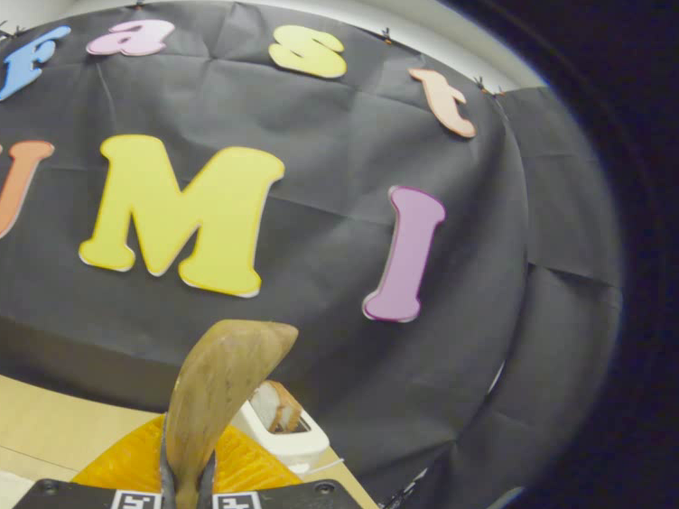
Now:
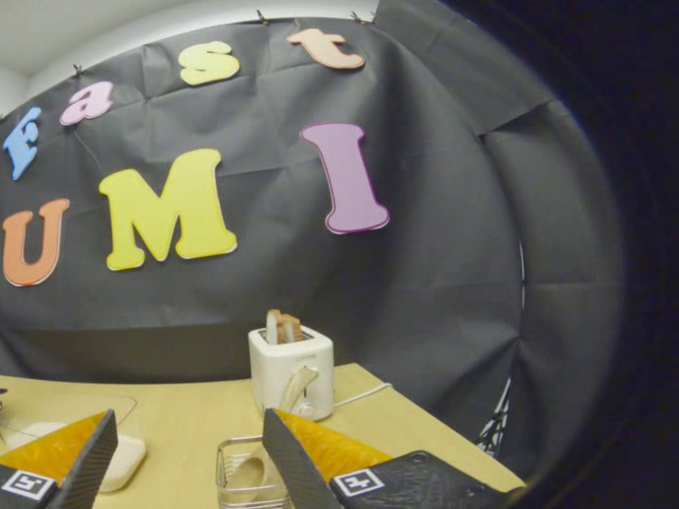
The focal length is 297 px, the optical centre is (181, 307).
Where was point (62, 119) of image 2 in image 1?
[91, 46]
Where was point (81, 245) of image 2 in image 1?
[52, 212]
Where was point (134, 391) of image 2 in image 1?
[81, 409]
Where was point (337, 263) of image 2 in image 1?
[350, 340]
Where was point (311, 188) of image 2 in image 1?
[367, 257]
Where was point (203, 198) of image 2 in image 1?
[240, 216]
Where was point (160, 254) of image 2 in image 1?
[155, 267]
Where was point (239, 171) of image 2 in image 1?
[297, 199]
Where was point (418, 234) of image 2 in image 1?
[428, 329]
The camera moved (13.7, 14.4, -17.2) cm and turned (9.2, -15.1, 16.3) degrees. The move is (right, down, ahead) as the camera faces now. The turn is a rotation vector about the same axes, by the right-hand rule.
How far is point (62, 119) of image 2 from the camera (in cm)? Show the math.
In image 1: (91, 46)
Lens distortion: too large to triangulate
Estimated depth ≈ 84.7 cm
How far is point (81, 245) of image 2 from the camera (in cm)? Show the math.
In image 1: (52, 212)
Lens distortion: too large to triangulate
Estimated depth ≈ 80.8 cm
